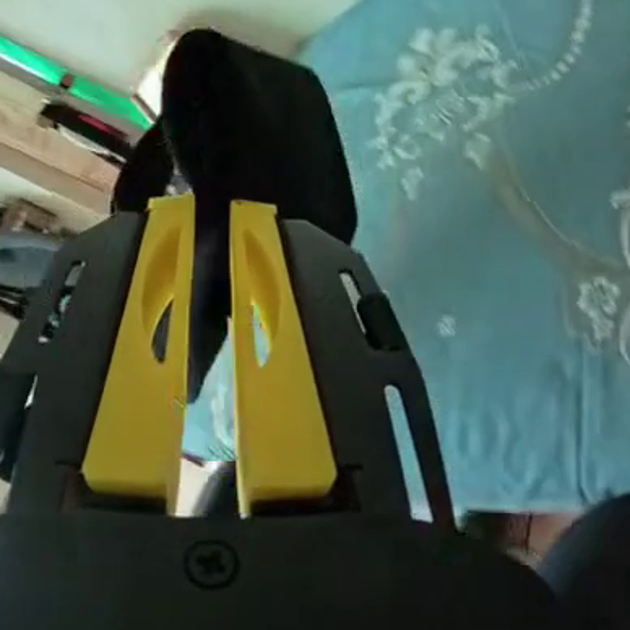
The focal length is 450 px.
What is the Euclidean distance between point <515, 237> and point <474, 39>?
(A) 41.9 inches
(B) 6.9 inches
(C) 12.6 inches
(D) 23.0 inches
C
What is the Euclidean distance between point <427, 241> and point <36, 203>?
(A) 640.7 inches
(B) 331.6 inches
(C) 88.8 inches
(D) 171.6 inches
C
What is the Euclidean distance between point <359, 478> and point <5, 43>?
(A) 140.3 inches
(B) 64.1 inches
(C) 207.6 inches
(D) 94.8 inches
B
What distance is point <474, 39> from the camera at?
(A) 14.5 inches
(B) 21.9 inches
B
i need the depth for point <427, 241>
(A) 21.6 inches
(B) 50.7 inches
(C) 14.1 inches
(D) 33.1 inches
A
